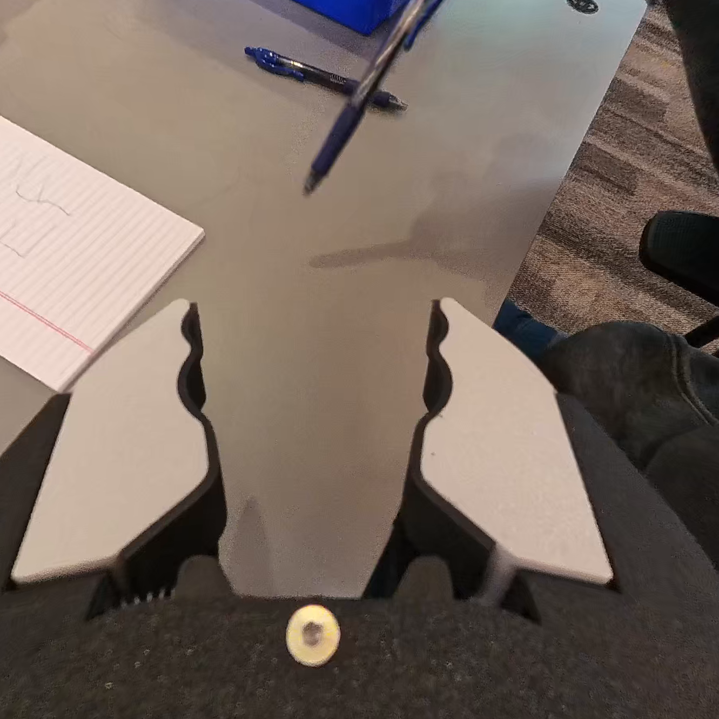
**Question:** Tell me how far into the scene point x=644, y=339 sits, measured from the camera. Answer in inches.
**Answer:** 16.5 in

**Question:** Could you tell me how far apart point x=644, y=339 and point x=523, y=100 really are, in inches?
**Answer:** 9.5 in

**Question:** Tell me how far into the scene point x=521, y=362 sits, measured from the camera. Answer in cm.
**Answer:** 10.2 cm

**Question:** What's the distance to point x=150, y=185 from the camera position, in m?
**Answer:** 0.276 m

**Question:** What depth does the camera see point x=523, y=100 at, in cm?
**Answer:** 38.6 cm

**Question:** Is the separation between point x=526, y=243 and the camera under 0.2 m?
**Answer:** No

